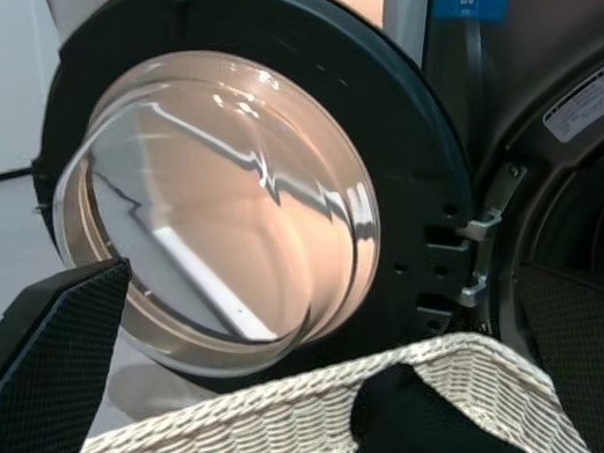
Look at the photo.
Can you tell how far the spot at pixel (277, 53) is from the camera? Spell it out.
Thirty-two centimetres.
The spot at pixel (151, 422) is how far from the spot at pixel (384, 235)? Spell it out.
Twenty-two centimetres.
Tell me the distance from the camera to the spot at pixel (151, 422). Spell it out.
Twenty-seven centimetres.
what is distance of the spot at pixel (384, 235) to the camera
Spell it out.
Thirty-seven centimetres.
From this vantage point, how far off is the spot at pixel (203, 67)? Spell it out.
Thirty-two centimetres.
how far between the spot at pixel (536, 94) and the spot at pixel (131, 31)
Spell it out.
Twenty-nine centimetres.
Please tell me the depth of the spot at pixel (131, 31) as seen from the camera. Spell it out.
Thirty-three centimetres.
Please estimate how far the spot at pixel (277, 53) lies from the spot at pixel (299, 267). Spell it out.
Sixteen centimetres.
